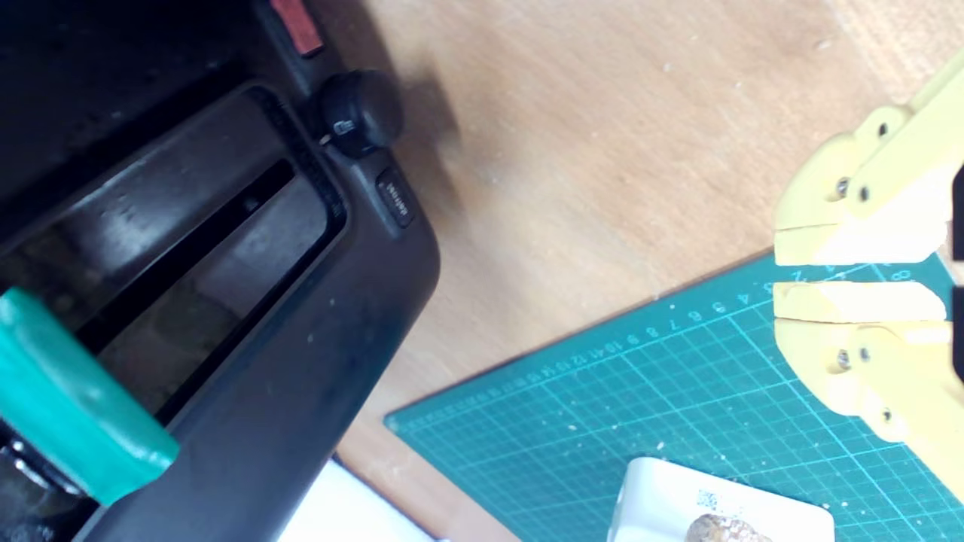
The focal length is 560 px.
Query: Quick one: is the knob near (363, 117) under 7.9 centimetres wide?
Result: yes
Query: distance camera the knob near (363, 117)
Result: 23 centimetres
